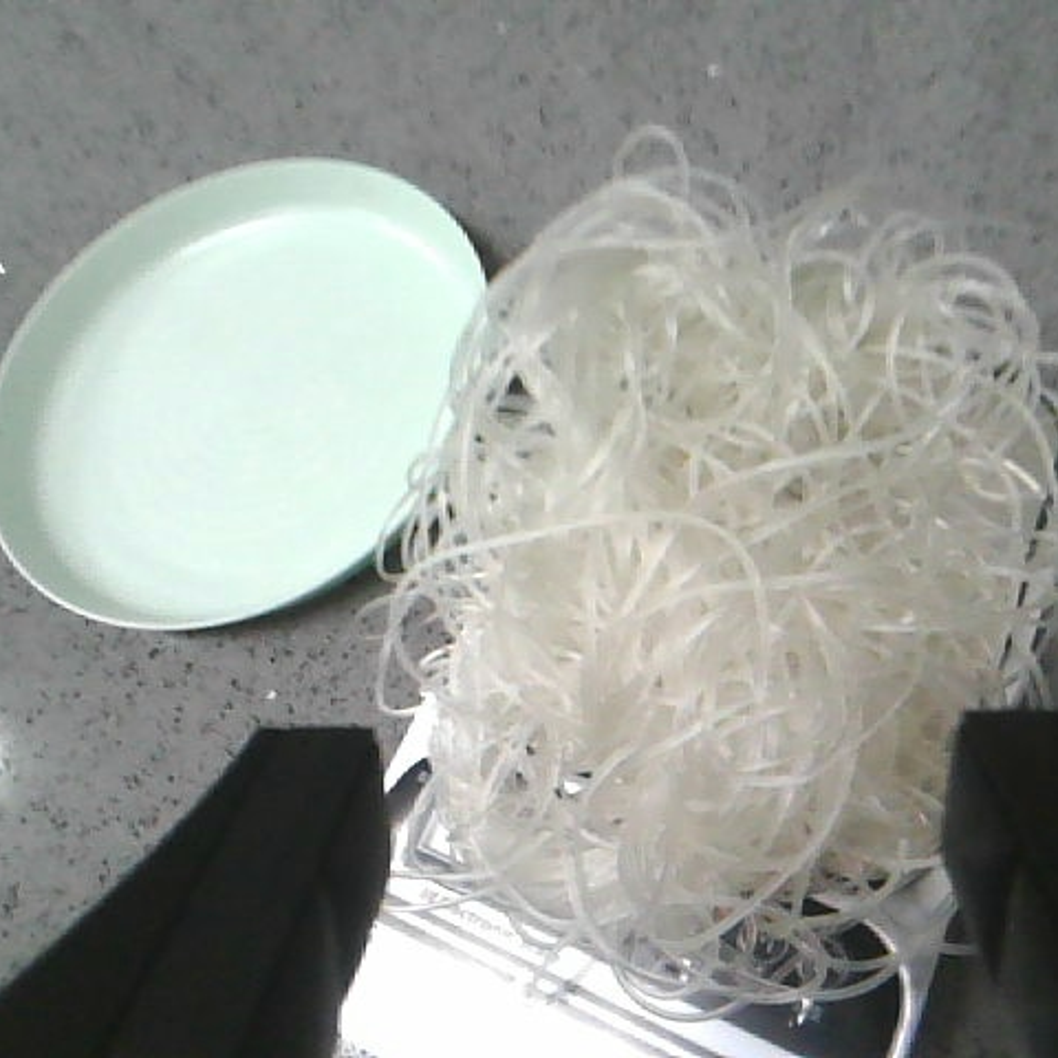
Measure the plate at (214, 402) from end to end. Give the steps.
Actual size ≈ 18.6 cm
Edge pixels: (105, 621), (335, 162)
Apparent size = √((335 − 105)² + (621 − 162)²) = 513 px
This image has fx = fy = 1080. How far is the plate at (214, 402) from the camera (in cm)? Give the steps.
Distance from the camera = focal length × actual size / apparent size = 1080 × 18.6 / 513 = 39.2 cm
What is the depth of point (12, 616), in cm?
37.1
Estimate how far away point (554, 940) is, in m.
0.267
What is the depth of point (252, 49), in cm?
46.6
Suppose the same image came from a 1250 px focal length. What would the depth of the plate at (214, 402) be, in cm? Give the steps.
Distance from the camera = focal length × actual size / apparent size = 1250 × 18.6 / 513 = 45.3 cm
